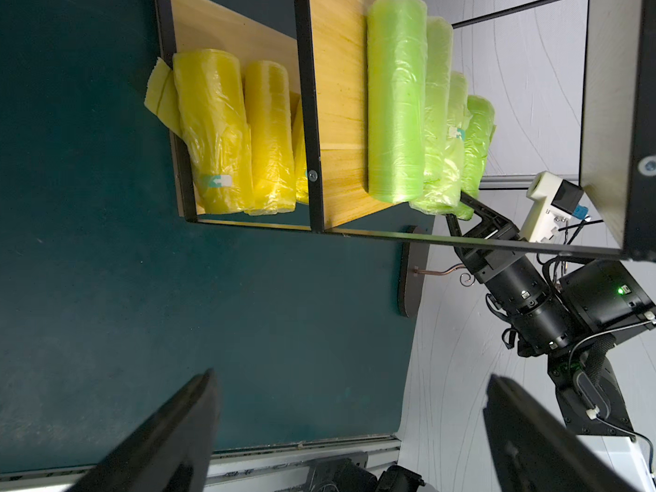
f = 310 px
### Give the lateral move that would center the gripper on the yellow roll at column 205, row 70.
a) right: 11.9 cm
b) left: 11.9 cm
b) left: 11.9 cm

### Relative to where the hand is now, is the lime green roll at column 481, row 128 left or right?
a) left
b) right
b) right

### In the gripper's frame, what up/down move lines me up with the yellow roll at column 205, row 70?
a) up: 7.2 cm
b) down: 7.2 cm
a) up: 7.2 cm

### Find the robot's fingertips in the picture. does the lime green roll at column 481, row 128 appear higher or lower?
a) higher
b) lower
a) higher

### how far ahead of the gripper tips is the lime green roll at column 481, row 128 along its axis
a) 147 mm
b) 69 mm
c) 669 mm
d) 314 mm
d) 314 mm

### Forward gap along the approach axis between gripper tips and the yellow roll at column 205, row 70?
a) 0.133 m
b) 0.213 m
b) 0.213 m

